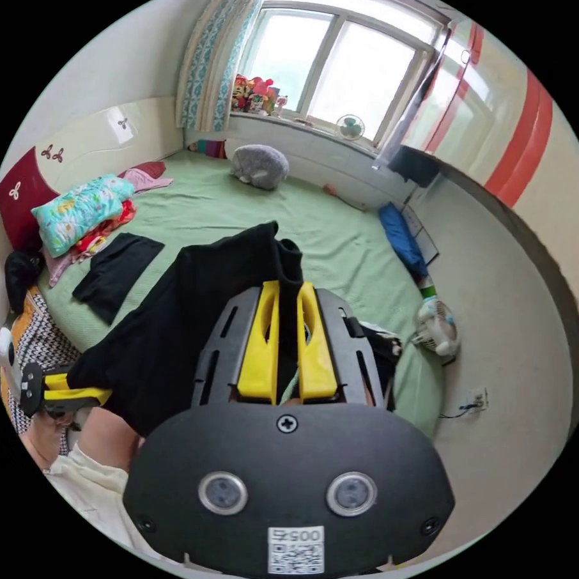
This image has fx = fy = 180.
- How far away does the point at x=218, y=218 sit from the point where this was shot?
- Roughly 78.0 cm
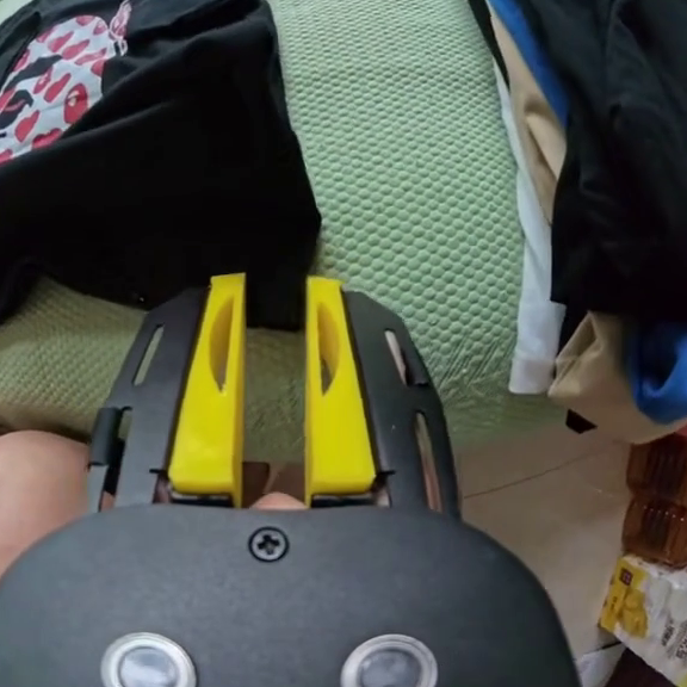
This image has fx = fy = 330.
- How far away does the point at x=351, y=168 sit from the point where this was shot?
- Roughly 17.7 cm
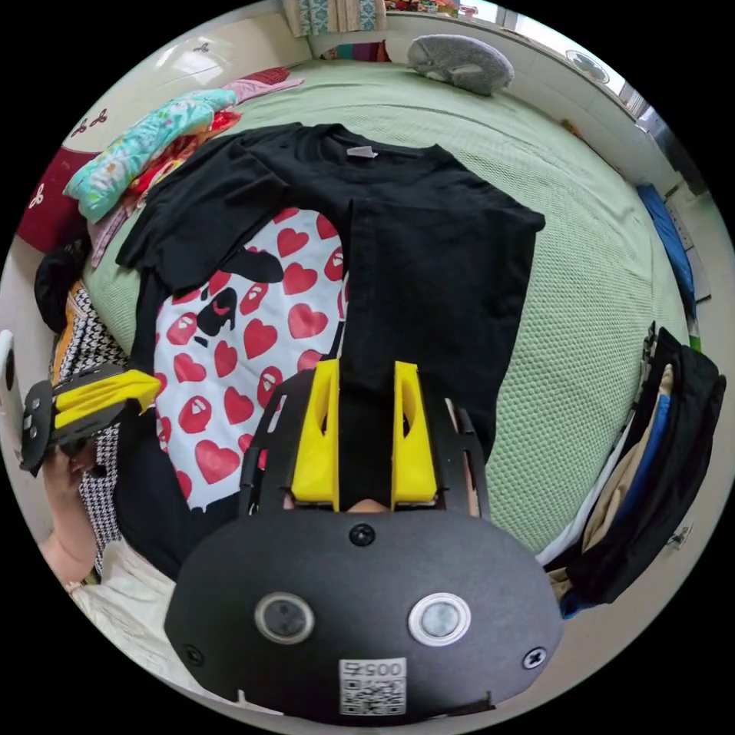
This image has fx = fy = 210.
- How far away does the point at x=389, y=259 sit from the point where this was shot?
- Roughly 18.2 cm
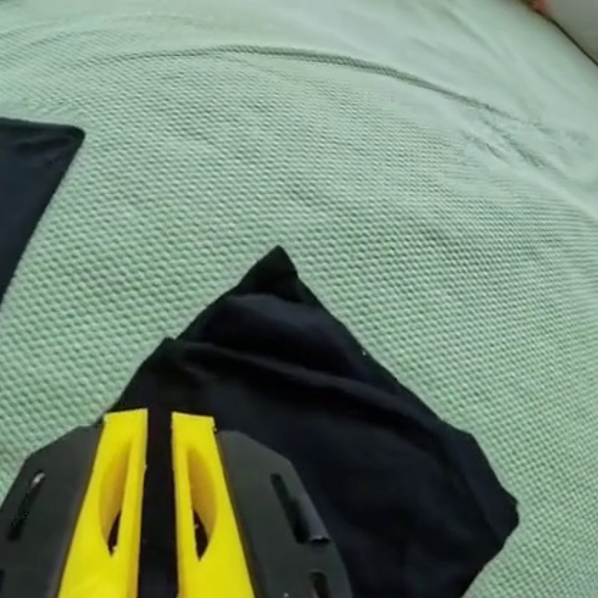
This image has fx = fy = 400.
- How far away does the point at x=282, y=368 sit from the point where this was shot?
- Roughly 26.0 cm
